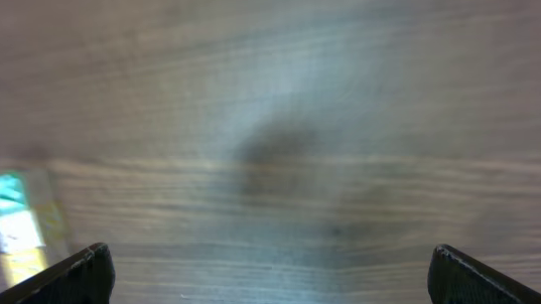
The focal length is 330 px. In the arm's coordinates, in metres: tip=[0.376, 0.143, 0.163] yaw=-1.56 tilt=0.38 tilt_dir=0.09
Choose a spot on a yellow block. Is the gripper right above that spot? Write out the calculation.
Yellow block: at (24, 264)
Spot straight below the gripper: (276, 174)
Gap right in the image ≈ -0.193 m
Gap up in the image ≈ -0.068 m
Image right, in the arm's axes = (cos(yaw), sin(yaw)) = (cos(-1.56), sin(-1.56)) = (0.011, -1.000)
Image up, in the arm's axes = (-sin(yaw), cos(yaw)) = (1.000, 0.011)
Move = gap right · image right + gap up · image up = -0.193 · (0.011, -1.000) + (-0.068) · (1.000, 0.011) = (-0.070, 0.192) m
New position = tip + move = (0.376, 0.143) + (-0.070, 0.192) = (0.306, 0.335) m
Length of the move = √((-0.070)² + 0.192²) = 0.204 m
Lined up (within 0.02 m)? 0.204 ≥ 0.02, so no
